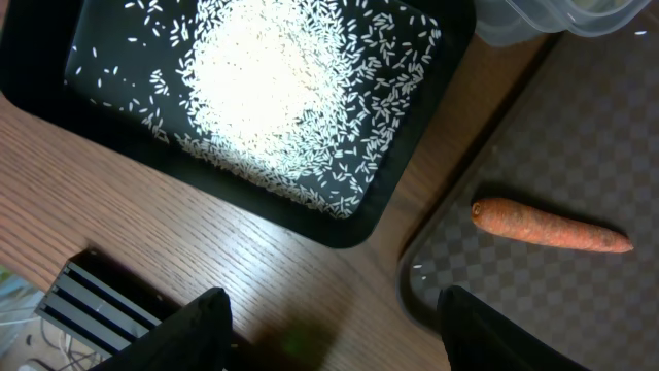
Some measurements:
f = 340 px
The depth of point <183, 251> is 28 centimeters.
Seen from the camera, of point <505, 348> and point <626, 292> the further one is point <626, 292>.
A string stretched from point <138, 36> to point <525, 235> would measure 32 centimeters.
Looking through the camera, point <138, 36> is about 25 centimeters away.
The distance from the camera to point <361, 181> comes out to 26 centimeters.
The estimated depth of point <474, 186> from the camera is 26 centimeters.
Point <525, 235> has a depth from the camera of 24 centimeters.
Measured in 3D, the distance from point <361, 181> to point <505, 348> is 20 centimeters.
